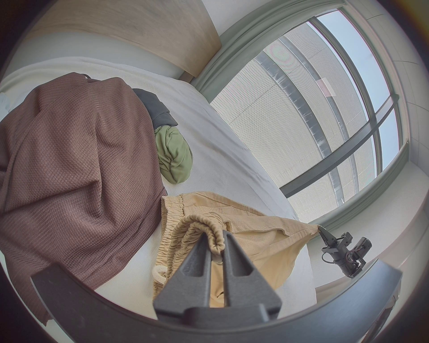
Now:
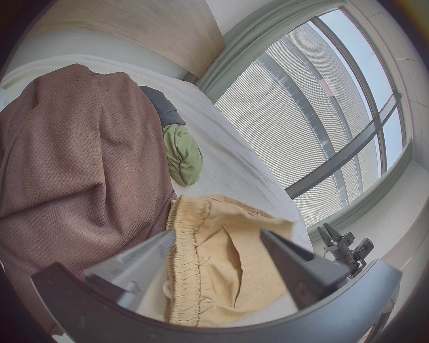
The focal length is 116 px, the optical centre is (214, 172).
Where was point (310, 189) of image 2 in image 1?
[305, 188]
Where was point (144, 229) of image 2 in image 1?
[135, 221]
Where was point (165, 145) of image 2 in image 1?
[156, 146]
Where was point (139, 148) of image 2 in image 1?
[131, 149]
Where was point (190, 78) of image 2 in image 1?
[186, 77]
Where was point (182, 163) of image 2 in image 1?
[172, 162]
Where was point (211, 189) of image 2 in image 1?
[201, 186]
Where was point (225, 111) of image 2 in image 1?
[221, 110]
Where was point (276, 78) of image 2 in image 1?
[274, 77]
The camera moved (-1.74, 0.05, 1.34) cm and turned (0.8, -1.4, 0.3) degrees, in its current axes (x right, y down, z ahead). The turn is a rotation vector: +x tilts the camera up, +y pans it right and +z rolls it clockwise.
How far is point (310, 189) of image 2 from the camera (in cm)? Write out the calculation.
Match in image 1: (305, 188)
Lens distortion: too large to triangulate
Depth by eye ≈ 113.9 cm
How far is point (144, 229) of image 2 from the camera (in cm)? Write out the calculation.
Match in image 1: (135, 221)
Lens distortion: too large to triangulate
Depth by eye ≈ 10.7 cm
